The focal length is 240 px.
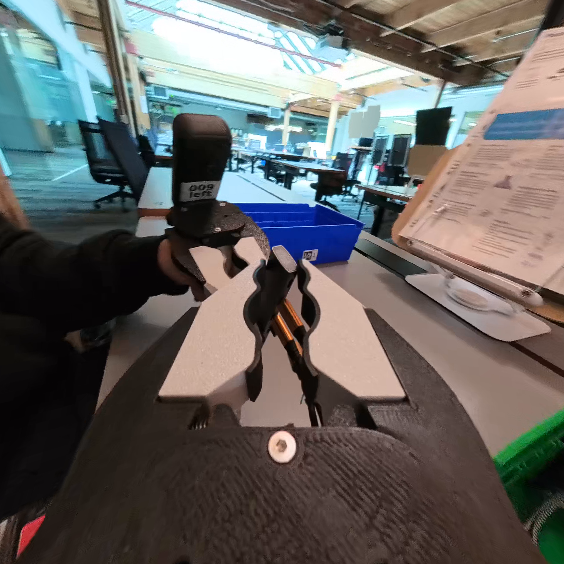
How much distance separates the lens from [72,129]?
14.528ft

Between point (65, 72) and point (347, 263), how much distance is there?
681.4 cm

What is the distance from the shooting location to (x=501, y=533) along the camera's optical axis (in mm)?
42

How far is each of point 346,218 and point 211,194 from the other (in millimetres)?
459

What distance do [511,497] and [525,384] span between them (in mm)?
185

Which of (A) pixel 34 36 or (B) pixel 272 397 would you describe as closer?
(B) pixel 272 397

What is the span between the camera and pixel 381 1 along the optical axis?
4161 mm

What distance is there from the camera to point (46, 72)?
4.115m

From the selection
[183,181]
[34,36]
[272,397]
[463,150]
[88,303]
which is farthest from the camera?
[34,36]

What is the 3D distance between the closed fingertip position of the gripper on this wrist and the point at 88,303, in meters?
0.282

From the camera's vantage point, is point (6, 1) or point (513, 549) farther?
point (6, 1)

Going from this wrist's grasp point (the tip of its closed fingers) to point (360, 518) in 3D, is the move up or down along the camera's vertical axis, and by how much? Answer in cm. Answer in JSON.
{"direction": "down", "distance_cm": 5.5}

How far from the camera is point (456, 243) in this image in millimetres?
420

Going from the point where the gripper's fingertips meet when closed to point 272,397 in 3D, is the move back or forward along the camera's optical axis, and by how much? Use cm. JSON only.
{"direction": "forward", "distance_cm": 11.1}

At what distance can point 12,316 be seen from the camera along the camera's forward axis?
0.271 metres

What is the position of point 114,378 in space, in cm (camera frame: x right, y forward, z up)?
(-18.5, 26.1, -10.7)

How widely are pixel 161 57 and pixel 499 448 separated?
23.094ft

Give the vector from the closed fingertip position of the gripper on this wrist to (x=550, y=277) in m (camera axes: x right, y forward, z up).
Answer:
(0.369, 0.173, -0.008)

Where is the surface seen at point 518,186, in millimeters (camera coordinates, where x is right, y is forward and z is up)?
(384, 384, 154)

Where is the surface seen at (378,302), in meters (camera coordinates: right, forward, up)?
(0.190, 0.466, -0.040)

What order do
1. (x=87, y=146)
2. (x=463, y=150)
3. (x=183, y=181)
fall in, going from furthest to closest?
(x=87, y=146) → (x=463, y=150) → (x=183, y=181)

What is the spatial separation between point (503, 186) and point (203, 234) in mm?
496

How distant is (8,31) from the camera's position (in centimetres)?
350.9

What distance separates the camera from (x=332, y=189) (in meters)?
3.893

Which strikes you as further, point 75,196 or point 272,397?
point 75,196

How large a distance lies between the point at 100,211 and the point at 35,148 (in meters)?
2.507

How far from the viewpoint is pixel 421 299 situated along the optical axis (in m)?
0.495
